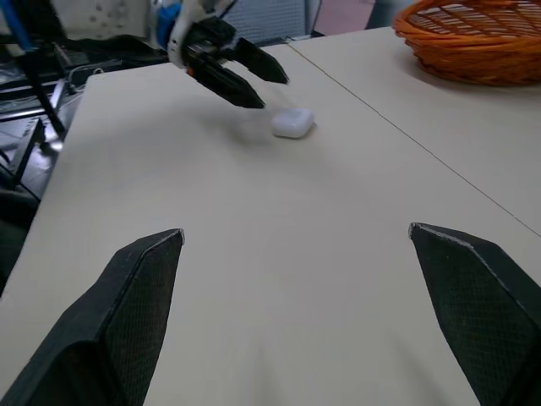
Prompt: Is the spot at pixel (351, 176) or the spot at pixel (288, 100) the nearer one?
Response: spot at pixel (351, 176)

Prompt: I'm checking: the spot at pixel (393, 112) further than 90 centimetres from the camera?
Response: No.

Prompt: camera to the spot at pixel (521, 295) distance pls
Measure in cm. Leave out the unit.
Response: 6.1

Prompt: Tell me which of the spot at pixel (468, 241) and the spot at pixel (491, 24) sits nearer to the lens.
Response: spot at pixel (468, 241)

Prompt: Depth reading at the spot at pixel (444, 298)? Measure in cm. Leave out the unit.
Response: 8.5

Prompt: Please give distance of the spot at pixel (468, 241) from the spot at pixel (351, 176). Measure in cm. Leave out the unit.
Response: 24.0

